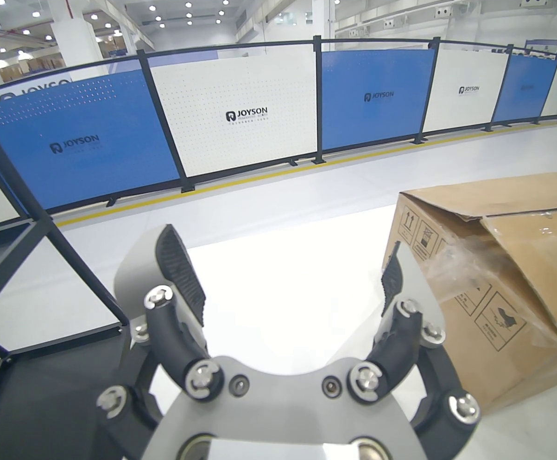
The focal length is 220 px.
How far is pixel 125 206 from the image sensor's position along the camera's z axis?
2084 millimetres

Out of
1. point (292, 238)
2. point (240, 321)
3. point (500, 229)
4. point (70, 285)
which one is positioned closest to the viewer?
point (500, 229)

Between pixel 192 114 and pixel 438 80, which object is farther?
pixel 438 80

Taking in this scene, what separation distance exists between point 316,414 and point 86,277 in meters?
0.617

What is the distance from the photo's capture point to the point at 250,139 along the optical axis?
87.74 inches

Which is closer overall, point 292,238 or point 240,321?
point 240,321

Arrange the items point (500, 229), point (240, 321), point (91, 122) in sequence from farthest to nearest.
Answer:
1. point (91, 122)
2. point (240, 321)
3. point (500, 229)

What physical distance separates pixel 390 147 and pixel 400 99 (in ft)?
1.724

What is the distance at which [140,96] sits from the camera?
1737mm

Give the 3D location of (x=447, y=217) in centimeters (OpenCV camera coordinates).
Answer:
(20.0, -1.5, 25.2)

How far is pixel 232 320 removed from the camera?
0.352m

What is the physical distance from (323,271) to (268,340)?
0.528ft

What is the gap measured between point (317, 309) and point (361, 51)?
2.608 m

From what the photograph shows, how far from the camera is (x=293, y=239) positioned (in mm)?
503

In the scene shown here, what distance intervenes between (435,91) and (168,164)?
10.038 ft

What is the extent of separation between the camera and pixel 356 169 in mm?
2269

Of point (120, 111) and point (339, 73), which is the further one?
point (339, 73)

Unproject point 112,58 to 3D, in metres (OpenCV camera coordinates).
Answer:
(-1.257, -1.293, 1.583)

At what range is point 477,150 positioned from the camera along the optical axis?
2.387m

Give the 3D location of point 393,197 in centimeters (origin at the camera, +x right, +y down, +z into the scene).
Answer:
(93.8, -26.3, 177.0)

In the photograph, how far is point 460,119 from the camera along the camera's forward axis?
2.727m

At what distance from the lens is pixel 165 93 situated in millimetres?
1791

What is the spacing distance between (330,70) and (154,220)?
2126 millimetres
